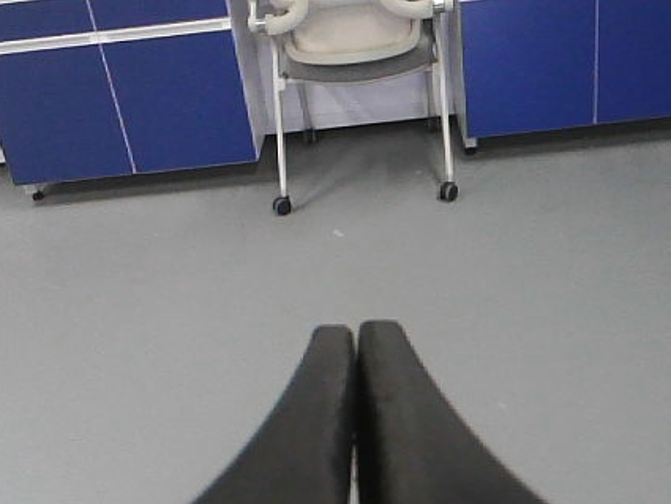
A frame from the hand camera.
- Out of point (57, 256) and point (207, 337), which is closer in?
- I'd say point (207, 337).
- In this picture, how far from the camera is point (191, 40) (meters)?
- Roughly 2.21 m from the viewpoint.
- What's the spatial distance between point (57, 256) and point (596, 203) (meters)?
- About 1.49 m, straight-line.
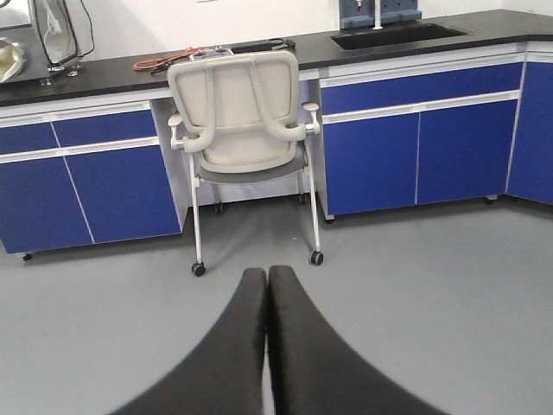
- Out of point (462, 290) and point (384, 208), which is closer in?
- I'd say point (462, 290).
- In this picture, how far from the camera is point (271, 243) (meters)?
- Roughly 1.87 m from the viewpoint.
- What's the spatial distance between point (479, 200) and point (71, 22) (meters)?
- About 2.04 m, straight-line.
